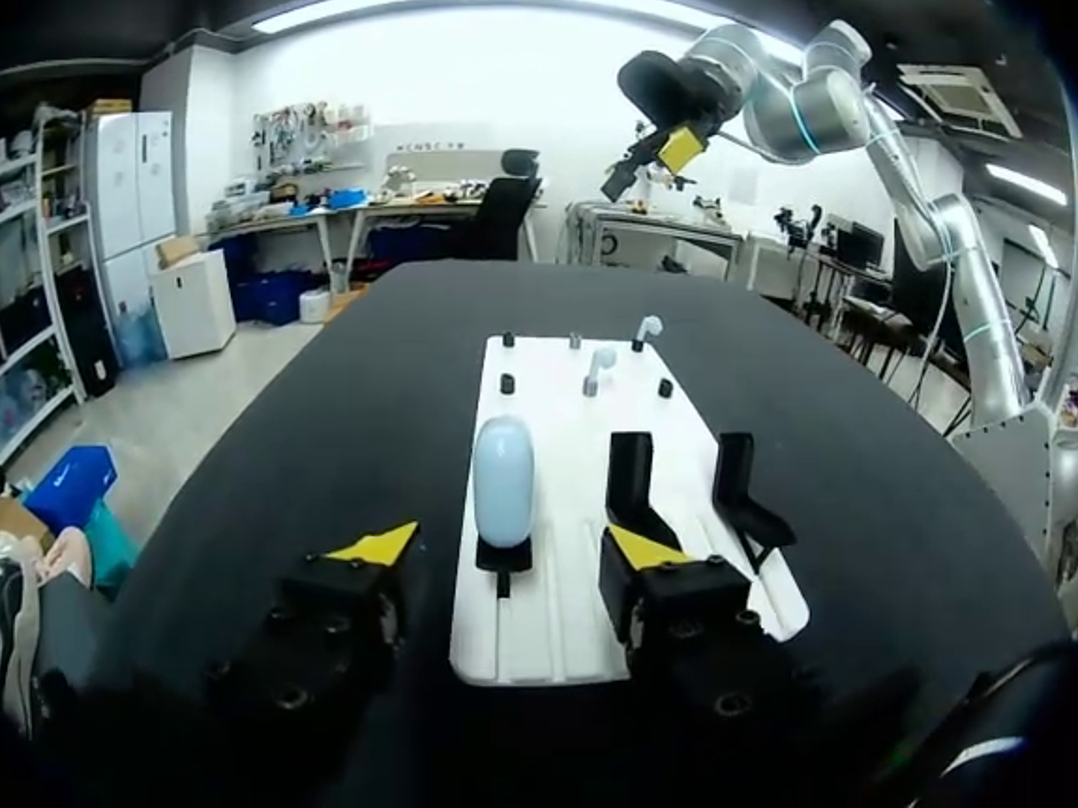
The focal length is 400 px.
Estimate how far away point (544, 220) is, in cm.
287.2
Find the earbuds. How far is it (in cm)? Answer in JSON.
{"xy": [602, 360], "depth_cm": 27.7}
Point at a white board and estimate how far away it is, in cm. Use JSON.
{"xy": [548, 649], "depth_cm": 12.4}
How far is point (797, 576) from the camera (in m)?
0.149
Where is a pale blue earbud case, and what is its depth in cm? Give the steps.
Location: (505, 480)
Opposite edges: (473, 484), (533, 480)
Size in pixels = √((533 - 473)² + (484 - 480)²) = 60 px
True size ≈ 2.2 cm
Depth = focal length × true size / size in pixels = 400 × 2.2 / 60 = 14.7 cm
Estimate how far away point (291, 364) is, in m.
0.329
